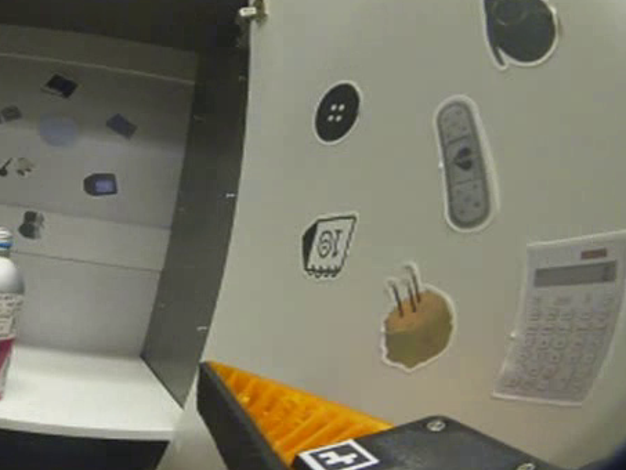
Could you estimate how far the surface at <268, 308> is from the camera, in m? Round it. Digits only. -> 0.28
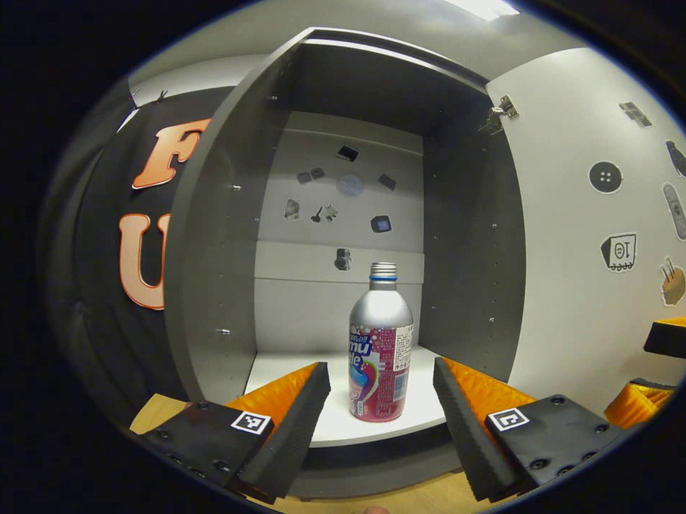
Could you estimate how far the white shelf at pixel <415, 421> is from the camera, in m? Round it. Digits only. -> 0.17
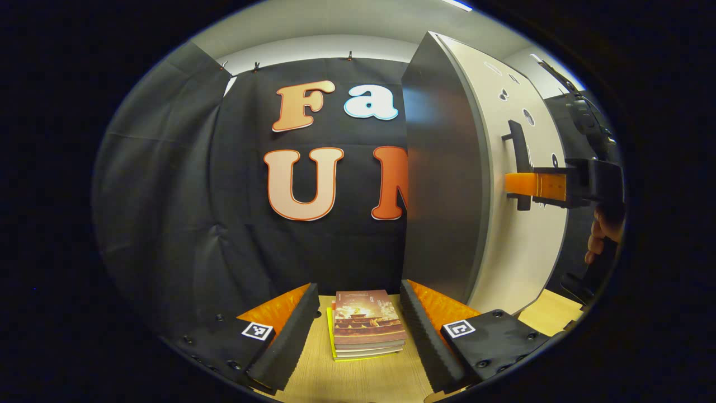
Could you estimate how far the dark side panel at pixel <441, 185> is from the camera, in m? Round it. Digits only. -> 0.31
